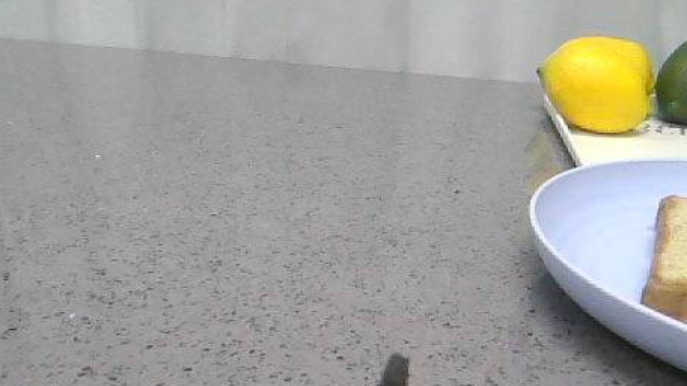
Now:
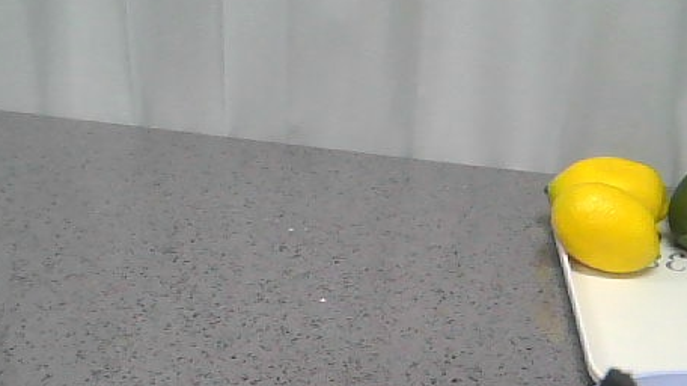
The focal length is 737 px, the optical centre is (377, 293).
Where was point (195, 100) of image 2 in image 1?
[197, 22]
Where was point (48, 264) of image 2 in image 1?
[63, 124]
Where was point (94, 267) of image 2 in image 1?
[106, 127]
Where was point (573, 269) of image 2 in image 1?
[567, 132]
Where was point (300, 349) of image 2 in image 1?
[308, 173]
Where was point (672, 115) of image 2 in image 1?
[655, 20]
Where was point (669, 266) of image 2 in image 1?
[659, 131]
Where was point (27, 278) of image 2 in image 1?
[43, 132]
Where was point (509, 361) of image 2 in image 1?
[509, 182]
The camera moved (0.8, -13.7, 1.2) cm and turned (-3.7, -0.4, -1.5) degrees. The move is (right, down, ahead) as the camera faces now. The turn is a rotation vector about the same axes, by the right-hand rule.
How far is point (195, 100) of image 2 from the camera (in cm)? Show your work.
In image 1: (197, 22)
Lens distortion: small
Without the rotation = (197, 22) rotated by (3.7, 0.4, 1.5) degrees = (206, -38)
Disparity in y = -38 - 100 = -138 px
Pixels from centre = -38 - 293 = -331 px
Depth = (focal length · move down - pixels from centre · move ahead) / disparity = (737 · (-13.7) - (-331) · 1.2) / (-138) = (-10096.9 - (-397.2)) / (-138) = -9699.7 / (-138) = 70.3 cm
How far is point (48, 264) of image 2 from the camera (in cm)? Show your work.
In image 1: (63, 124)
Lens distortion: small
Without the rotation = (63, 124) rotated by (3.7, 0.4, 1.5) degrees = (69, 65)
Disparity in y = 65 - 264 = -199 px
Pixels from centre = 65 - 293 = -228 px
Depth = (focal length · move down - pixels from centre · move ahead) / disparity = (737 · (-13.7) - (-228) · 1.2) / (-199) = (-10096.9 - (-273.6)) / (-199) = -9823.3 / (-199) = 49.4 cm
